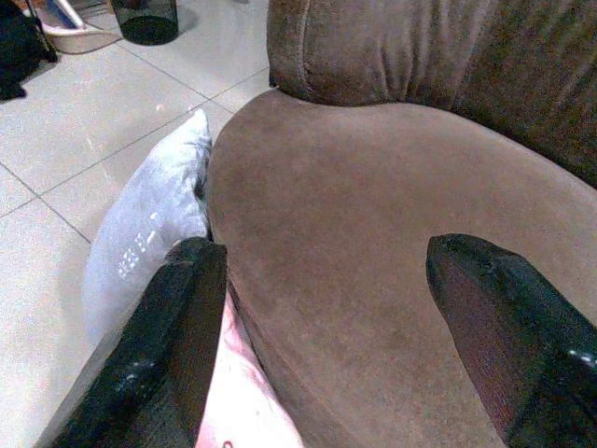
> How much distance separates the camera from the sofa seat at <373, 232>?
About 41.2 cm from the camera.
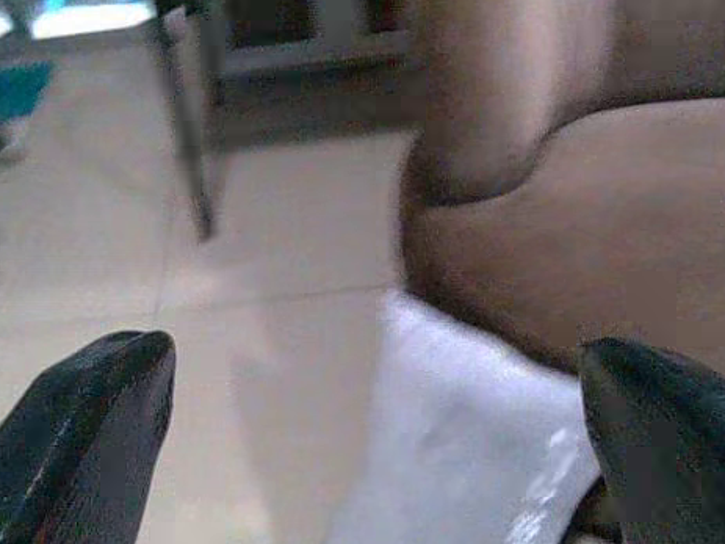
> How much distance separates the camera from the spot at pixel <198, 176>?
About 116.8 cm from the camera.
